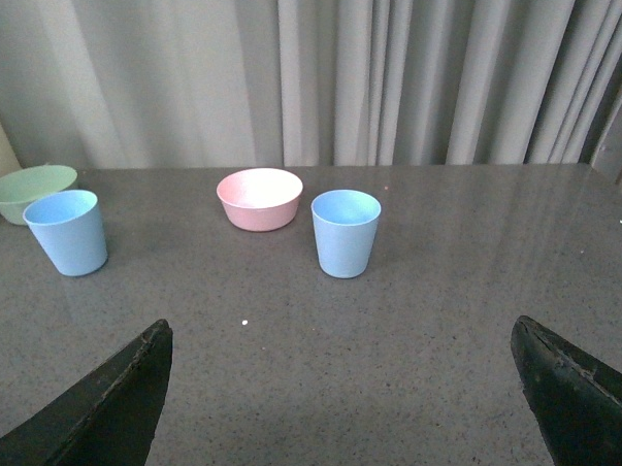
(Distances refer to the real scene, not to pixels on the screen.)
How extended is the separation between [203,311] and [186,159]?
0.410 meters

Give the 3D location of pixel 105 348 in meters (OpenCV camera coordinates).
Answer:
(-0.197, 0.112, 0.389)

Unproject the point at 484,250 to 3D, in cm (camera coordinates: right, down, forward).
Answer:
(22.2, 2.2, 52.7)

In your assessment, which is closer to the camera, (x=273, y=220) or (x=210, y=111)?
(x=273, y=220)

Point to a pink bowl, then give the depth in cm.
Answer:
(260, 198), 63.1 cm

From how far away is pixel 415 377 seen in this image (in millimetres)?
363

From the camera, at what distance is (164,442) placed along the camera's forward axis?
1.024 feet

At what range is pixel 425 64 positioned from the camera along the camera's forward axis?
657 millimetres

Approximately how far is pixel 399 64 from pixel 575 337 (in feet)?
1.464

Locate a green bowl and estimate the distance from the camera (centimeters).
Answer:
(31, 191), 62.7 centimeters

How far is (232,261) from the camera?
1.663ft

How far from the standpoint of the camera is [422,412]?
0.334m

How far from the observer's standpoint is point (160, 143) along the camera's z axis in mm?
737

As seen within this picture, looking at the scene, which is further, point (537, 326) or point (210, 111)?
point (210, 111)

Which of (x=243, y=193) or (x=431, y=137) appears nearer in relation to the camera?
(x=243, y=193)

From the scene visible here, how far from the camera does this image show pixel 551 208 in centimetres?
61.5

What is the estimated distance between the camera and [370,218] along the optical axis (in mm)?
470

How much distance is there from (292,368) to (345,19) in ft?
1.634

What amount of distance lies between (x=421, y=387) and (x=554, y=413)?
0.954 feet
